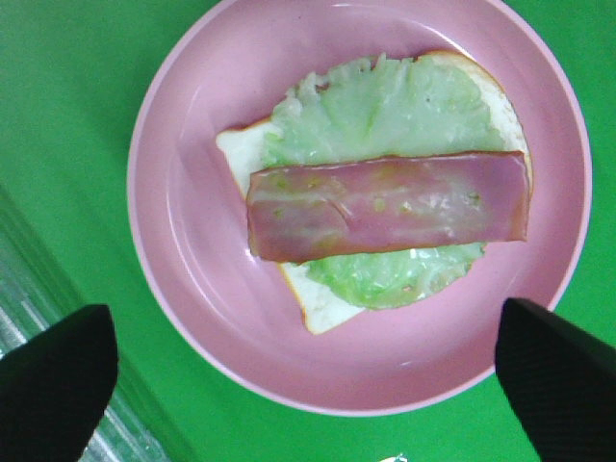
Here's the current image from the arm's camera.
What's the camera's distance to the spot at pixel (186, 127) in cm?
22.5cm
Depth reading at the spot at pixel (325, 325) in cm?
22.9cm
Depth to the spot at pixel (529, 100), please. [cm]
22.5cm
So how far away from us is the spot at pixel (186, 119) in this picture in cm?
22.3cm
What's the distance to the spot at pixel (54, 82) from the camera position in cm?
22.9cm
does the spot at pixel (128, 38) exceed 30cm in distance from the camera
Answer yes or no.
no
